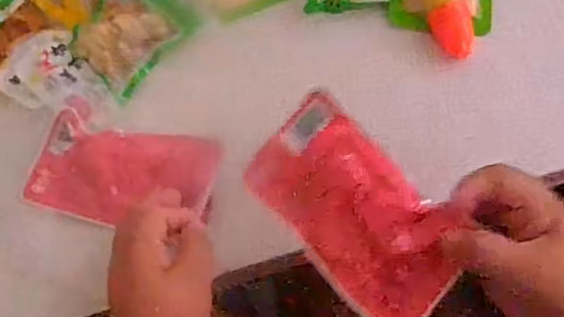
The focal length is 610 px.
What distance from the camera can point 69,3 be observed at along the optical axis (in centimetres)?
48.8

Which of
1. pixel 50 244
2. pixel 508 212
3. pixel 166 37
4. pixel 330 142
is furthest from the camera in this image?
pixel 166 37

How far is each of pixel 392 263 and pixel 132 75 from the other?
250mm

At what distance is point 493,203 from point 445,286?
0.054 metres

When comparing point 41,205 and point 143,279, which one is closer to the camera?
point 143,279

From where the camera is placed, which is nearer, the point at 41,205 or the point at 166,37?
the point at 41,205

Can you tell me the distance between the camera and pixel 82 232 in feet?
1.384

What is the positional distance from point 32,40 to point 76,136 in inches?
3.68

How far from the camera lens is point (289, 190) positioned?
365mm

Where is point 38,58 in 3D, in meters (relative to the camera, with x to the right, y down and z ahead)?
(-0.187, -0.077, 0.465)

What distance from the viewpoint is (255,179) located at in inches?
14.77

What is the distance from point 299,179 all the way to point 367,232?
5.1 cm

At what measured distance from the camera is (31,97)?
18.13 inches

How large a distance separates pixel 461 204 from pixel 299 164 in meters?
0.096

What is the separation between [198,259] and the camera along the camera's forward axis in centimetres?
36.3

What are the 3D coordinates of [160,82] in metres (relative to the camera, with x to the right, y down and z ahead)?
(-0.094, -0.059, 0.467)

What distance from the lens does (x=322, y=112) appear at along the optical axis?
0.364m

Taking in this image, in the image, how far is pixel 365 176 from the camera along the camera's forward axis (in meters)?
0.348

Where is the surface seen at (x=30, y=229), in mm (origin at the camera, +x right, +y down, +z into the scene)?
(-177, 50, 427)

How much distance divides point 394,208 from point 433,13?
203 mm

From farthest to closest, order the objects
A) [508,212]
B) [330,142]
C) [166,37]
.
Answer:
[166,37] > [330,142] > [508,212]

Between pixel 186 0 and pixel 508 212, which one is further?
pixel 186 0

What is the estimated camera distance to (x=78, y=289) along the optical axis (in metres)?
0.413
